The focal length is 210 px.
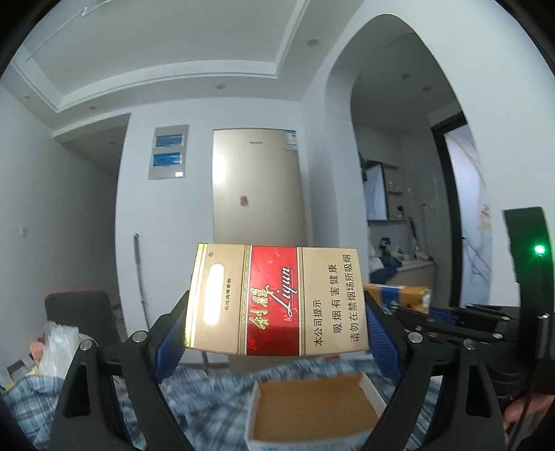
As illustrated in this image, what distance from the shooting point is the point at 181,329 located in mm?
83

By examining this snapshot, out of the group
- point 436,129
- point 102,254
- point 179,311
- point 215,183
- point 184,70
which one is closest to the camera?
point 179,311

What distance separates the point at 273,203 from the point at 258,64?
1377 millimetres

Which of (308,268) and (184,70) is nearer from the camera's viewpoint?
(308,268)

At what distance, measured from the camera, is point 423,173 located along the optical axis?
1.803m

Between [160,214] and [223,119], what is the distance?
39.20 inches

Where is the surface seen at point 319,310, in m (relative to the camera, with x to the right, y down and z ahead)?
(0.020, 0.036, 0.095)

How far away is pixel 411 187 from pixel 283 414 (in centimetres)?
241.3

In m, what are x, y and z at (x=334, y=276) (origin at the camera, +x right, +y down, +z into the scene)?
(0.029, 0.022, 0.104)

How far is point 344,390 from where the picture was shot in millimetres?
362

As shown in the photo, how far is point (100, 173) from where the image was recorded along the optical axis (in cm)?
239.6

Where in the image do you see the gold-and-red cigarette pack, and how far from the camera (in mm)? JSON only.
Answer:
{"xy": [276, 299], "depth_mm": 97}

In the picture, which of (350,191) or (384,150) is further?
(384,150)

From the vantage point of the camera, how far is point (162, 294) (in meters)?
1.483

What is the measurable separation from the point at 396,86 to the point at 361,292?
2013 mm

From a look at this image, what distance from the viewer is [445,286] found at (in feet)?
5.075

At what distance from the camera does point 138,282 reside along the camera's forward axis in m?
1.440

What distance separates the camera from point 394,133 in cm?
208.3

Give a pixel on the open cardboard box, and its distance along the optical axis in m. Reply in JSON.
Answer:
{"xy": [311, 413], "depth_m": 0.302}
